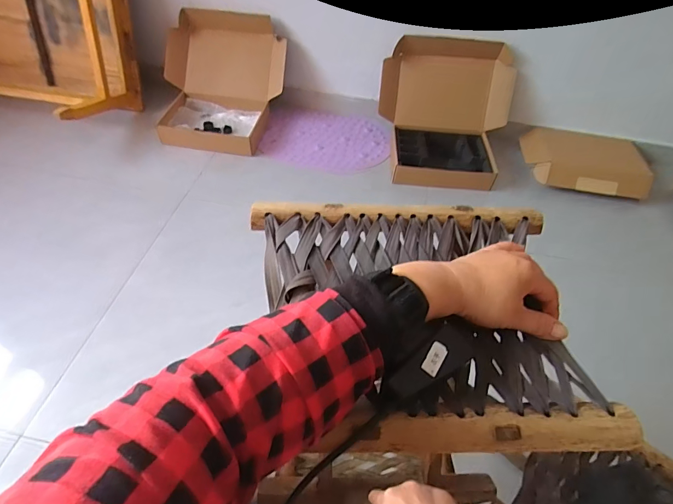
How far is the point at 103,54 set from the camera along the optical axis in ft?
4.81

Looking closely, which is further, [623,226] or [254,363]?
[623,226]

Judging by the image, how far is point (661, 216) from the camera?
1433 mm

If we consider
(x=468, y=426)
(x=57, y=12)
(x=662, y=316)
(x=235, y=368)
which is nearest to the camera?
(x=235, y=368)

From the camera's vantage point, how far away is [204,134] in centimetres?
148.8

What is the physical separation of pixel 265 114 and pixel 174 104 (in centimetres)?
37.1

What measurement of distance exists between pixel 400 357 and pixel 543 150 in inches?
63.66

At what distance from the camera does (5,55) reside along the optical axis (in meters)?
1.72

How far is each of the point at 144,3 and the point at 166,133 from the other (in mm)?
506

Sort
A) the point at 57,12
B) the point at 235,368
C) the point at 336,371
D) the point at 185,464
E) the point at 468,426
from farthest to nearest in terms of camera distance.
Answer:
1. the point at 57,12
2. the point at 468,426
3. the point at 336,371
4. the point at 235,368
5. the point at 185,464

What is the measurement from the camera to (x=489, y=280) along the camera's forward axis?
323mm

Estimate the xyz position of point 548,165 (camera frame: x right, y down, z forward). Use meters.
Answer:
(0.805, -0.329, 1.496)

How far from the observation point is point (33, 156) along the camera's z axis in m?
1.40

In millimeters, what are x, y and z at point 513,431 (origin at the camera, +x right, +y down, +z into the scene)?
(127, 129, 283)

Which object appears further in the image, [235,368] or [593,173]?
[593,173]

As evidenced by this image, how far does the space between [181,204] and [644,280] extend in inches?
64.28

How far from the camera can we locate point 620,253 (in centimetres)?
152.2

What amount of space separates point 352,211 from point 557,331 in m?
0.22

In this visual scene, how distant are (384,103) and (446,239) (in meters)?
1.29

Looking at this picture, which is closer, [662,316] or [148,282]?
[148,282]

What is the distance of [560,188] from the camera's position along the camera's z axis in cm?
159.1

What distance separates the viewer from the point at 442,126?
1601mm

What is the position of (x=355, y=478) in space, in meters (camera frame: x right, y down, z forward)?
(0.024, 0.291, 0.506)
